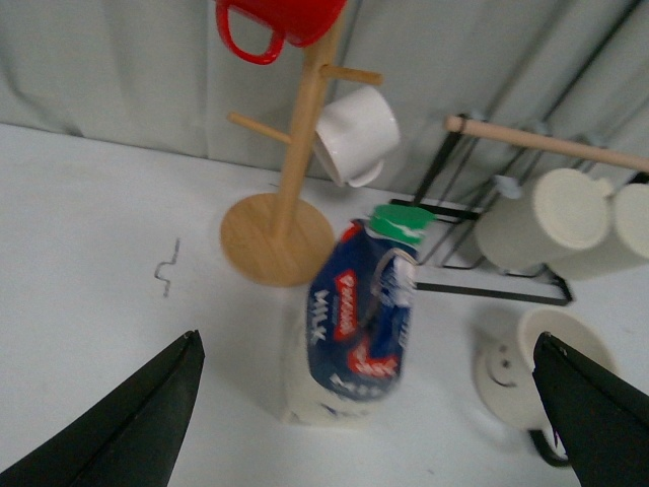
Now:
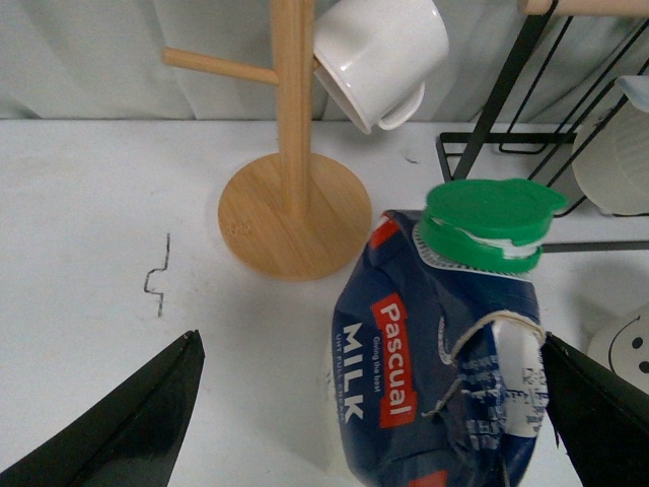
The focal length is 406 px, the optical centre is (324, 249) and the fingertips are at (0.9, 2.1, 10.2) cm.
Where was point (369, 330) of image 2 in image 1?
[332, 293]
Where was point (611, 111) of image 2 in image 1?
[494, 197]
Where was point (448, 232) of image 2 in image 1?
[382, 221]
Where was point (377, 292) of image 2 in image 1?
[340, 269]
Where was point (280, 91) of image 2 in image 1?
[290, 149]
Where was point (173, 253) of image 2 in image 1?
[180, 252]
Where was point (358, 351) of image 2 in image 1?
[324, 305]
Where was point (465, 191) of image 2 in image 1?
[391, 207]
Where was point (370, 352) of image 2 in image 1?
[331, 305]
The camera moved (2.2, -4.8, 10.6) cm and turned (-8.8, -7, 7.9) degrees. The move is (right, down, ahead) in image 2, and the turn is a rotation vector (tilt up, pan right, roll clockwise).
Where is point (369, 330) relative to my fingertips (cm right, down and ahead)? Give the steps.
Same point in image 1: (332, 293)
Lens distortion: small
Corrected for the turn = (332, 293) rotated by (8.8, 7, -7.9) degrees = (384, 226)
Shift in y = 226 - 330 = -104 px
Pixels from centre = 226 - 249 = -23 px
Depth = (focal length × move down - pixels from centre × move ahead) / shift = (406 × (-4.8) - (-23) × 10.6) / (-104) = (-1948.8 - (-243.8)) / (-104) = -1705 / (-104) = 16.4 cm
Right of the camera = (x - centre x) × depth / focal length = (369 - 324) × 16.4 / 406 = 1.8 cm
Down from the camera = (y - centre y) × depth / focal length = (330 - 249) × 16.4 / 406 = 3.3 cm
Offset = (right, down, depth) - fingertips = (1.8, 3.3, 16.4) - (0.9, 2.1, 10.2) = (0.9, 1.2, 6.2) cm
Would closing now pinch that exact spot? no
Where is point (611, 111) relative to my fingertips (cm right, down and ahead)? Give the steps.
Same point in image 1: (494, 197)
Lens distortion: small
Corrected for the turn = (494, 197) rotated by (8.8, 7, -7.9) degrees = (549, 97)
Shift in x = 549 - 611 = -62 px
Pixels from centre = 549 - 324 = 225 px
Depth = (focal length × move right - pixels from centre × move ahead) / shift = (406 × 2.2 - 225 × 10.6) / (-62) = (893.2 - 2385) / (-62) = -1491.8 / (-62) = 24.1 cm
Right of the camera ≈ 17.3 cm
Down from the camera ≈ -8.3 cm
Offset = (right, down, depth) - fingertips = (17.3, -8.3, 24.1) - (0.9, 2.1, 10.2) = (16.4, -10.4, 13.9) cm
Would closing now pinch that exact spot? no
